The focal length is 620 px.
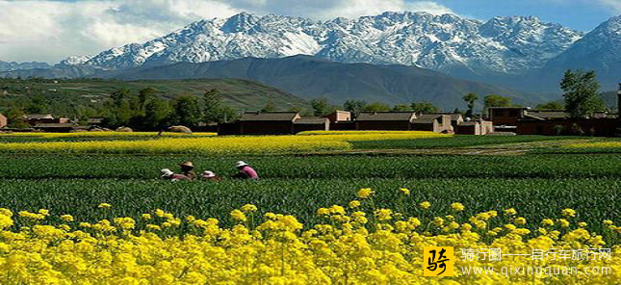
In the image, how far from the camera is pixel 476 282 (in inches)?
233

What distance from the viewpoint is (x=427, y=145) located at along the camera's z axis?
165 ft

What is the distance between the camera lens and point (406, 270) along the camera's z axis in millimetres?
6828

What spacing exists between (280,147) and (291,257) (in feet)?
127

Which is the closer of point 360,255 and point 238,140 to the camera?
point 360,255

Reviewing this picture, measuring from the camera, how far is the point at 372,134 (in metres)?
71.5

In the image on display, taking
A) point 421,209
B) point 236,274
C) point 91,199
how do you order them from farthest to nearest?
1. point 91,199
2. point 421,209
3. point 236,274

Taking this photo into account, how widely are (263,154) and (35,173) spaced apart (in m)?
16.9

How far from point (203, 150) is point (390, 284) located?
39.5m

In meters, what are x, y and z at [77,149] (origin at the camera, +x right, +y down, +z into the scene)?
(-17.47, 0.54, 46.34)

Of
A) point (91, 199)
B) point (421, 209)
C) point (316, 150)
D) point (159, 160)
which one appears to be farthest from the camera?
point (316, 150)

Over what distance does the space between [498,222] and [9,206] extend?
11958 mm

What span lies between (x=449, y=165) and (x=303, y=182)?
11.4 m

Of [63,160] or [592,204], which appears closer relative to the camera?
[592,204]

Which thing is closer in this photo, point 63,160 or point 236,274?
point 236,274

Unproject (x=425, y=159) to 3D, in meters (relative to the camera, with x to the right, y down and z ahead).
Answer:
(6.18, 0.91, 33.34)

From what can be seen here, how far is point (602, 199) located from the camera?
15.4m

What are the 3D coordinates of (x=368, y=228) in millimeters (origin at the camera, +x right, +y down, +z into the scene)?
(1160, 1731, 12414)

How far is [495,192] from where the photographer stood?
1731 cm

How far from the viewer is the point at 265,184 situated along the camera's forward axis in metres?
20.3

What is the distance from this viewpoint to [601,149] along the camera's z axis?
43.5m

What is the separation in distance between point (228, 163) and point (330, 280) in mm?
26521

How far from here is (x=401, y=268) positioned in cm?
686
